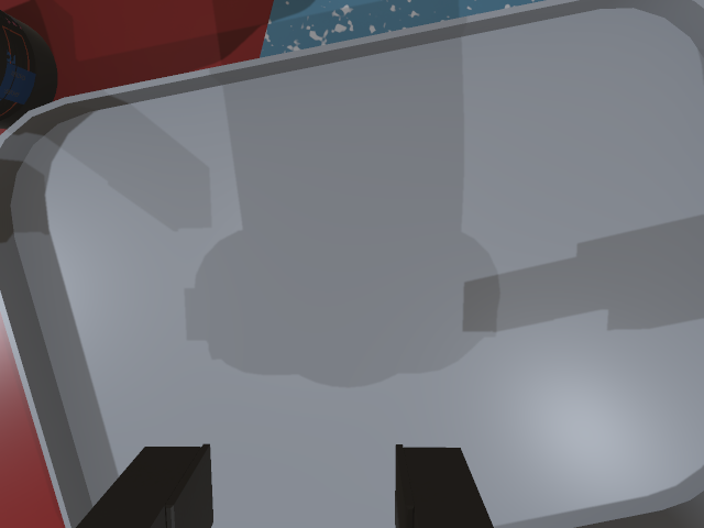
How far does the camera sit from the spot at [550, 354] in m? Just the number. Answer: 0.221
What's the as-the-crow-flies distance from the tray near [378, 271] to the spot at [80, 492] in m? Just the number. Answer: 0.167
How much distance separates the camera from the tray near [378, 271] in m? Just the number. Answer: 0.214
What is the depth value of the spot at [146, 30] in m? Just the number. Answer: 0.203
